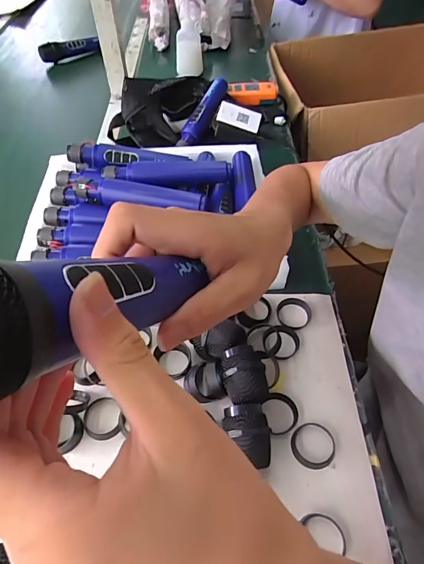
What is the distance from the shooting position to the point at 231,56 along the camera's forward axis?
3.394 ft

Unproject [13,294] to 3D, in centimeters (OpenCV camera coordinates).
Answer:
(-5.6, 0.4, 10.6)

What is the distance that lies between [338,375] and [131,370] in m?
0.38

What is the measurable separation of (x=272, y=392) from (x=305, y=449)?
0.07 m

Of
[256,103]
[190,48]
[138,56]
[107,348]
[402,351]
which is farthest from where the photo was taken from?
[138,56]

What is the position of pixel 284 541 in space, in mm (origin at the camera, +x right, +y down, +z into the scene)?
(26, 93, 135)

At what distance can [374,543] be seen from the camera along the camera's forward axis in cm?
33.9

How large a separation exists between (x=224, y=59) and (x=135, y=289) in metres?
1.07

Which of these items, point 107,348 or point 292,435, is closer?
point 107,348

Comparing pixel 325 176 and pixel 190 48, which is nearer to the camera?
pixel 325 176

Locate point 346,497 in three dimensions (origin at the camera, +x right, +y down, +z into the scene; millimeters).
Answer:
(131, 209, 364)

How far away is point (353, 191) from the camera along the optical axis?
0.36 metres

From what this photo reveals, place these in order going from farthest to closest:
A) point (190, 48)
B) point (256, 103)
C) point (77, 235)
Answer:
1. point (190, 48)
2. point (256, 103)
3. point (77, 235)

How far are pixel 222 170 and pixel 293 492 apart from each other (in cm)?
41.9

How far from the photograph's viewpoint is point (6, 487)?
0.10 m

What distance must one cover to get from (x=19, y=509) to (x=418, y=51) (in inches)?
56.03

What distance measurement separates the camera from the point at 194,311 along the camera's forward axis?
0.20 m

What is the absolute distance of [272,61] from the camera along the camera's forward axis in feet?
3.23

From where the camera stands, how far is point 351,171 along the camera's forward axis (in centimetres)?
36.3

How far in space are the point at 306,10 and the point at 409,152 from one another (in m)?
1.18

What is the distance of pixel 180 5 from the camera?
3.744ft

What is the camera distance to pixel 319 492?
14.38 inches

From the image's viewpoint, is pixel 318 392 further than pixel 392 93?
No
